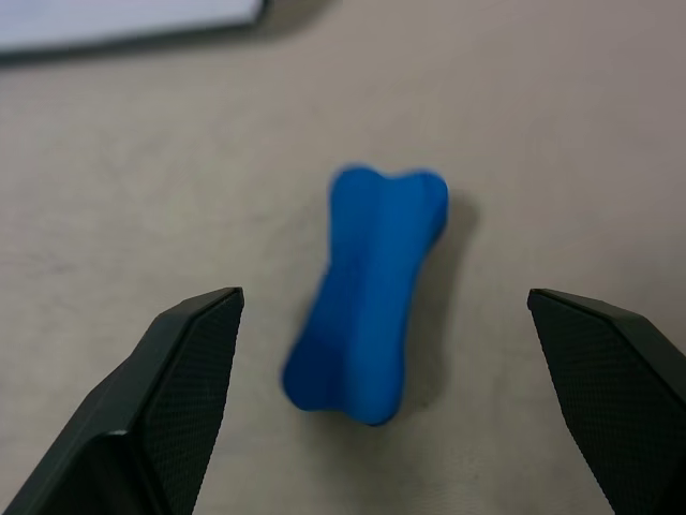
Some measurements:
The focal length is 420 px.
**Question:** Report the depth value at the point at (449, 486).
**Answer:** approx. 4 inches

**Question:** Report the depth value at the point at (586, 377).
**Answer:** approx. 3 inches

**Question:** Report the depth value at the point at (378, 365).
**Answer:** approx. 4 inches

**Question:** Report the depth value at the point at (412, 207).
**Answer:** approx. 5 inches

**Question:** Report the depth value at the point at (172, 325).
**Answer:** approx. 3 inches

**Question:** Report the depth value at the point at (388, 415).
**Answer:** approx. 4 inches

